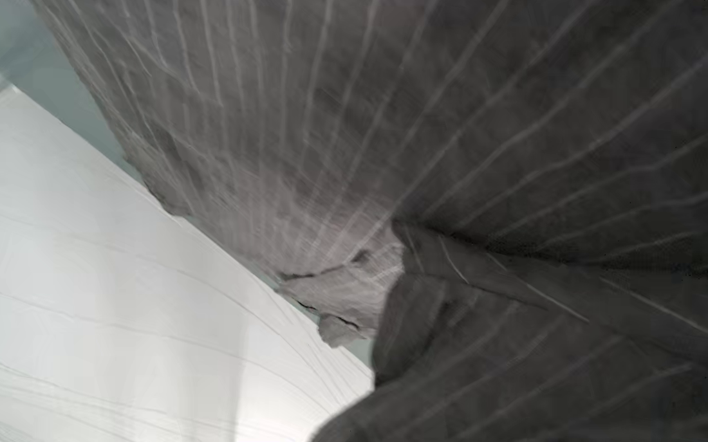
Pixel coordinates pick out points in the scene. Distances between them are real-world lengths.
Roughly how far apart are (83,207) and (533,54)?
2.381ft

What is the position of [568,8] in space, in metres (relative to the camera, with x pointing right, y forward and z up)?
(0.037, 0.074, 0.034)

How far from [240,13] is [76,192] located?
65.4 cm

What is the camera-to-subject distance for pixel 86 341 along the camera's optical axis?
653mm

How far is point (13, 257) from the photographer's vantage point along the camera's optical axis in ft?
2.097

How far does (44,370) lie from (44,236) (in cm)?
17.0

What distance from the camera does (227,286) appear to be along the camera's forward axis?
2.412 ft

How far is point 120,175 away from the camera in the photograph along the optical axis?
703mm

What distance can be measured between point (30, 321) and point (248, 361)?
0.289 m

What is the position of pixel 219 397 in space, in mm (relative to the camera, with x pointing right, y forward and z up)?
(-210, 704, -266)

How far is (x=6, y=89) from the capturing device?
665mm

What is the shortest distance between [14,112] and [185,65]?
62.2 centimetres

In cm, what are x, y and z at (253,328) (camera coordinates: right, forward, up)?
(-16.3, 74.0, -17.1)

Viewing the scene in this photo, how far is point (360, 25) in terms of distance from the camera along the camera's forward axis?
0.107 meters

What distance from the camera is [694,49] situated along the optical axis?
0.216 ft

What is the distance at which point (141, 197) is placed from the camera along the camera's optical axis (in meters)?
0.710

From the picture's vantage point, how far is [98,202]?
68.8cm

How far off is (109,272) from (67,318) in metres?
0.076
